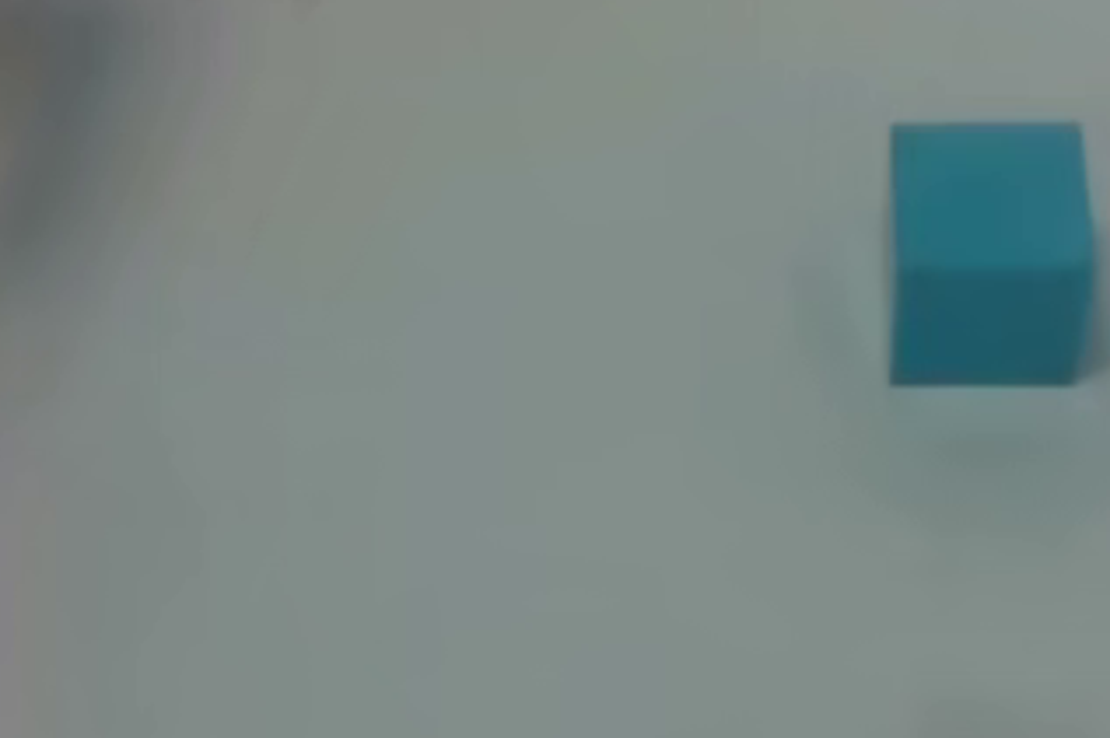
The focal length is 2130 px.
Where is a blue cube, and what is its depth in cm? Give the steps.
Pixel: (989, 197)
Opposite edges: (992, 127), (992, 386)
Size in the image = 386 - 127 = 259 px
Real size ≈ 5.4 cm
Distance from the camera = focal length · real size / size in the image = 2130 · 5.4 / 259 = 44.4 cm
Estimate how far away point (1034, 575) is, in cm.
41.8
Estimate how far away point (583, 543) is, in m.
0.421
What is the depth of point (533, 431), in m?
0.438
